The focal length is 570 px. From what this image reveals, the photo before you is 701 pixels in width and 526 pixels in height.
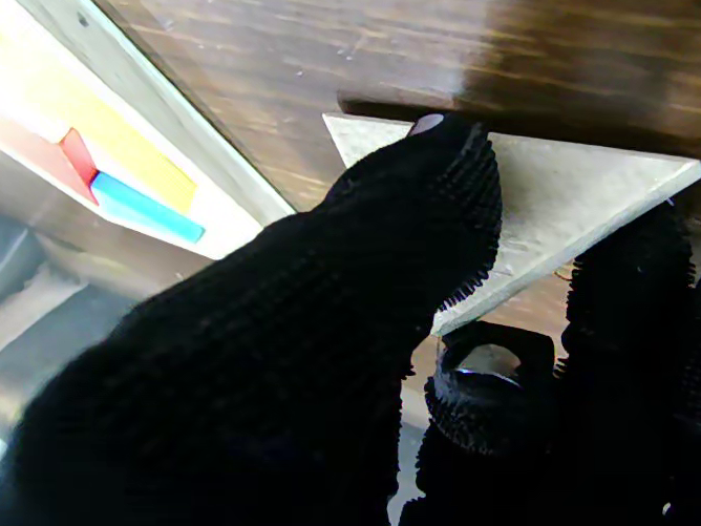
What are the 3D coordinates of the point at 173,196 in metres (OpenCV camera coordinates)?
(-0.066, -0.025, 0.235)

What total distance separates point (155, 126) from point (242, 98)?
0.024m

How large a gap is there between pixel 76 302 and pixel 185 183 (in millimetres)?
627

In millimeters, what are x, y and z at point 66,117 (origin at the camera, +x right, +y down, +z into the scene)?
(-86, -45, 193)

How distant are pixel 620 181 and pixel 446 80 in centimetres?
3.2

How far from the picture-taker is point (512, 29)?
2.92 inches

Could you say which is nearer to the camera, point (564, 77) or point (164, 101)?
point (564, 77)

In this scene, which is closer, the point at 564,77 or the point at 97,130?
the point at 564,77

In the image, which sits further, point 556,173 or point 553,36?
point 556,173

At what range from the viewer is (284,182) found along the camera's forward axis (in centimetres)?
17.6

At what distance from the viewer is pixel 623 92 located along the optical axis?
7.3cm

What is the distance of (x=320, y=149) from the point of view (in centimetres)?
14.1

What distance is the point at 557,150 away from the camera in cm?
9.0

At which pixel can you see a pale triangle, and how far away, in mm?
(558, 188), 95 mm

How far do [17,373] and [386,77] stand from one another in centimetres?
76.4

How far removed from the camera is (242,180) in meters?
0.171

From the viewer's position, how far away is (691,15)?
2.27 inches

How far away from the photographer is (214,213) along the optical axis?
0.736 feet
